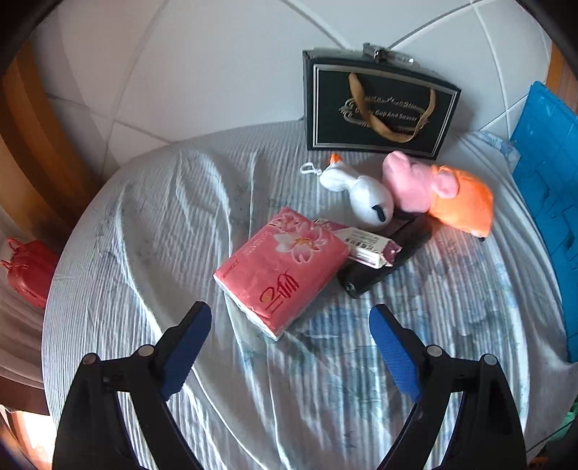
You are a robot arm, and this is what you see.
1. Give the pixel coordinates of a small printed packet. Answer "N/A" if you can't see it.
[365, 246]
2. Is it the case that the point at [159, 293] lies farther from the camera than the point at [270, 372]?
yes
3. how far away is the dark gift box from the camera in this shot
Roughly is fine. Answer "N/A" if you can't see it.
12 inches
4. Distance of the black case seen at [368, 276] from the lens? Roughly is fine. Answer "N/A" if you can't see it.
9 inches
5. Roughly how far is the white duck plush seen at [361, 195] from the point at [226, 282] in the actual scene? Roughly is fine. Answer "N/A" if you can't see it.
7 inches
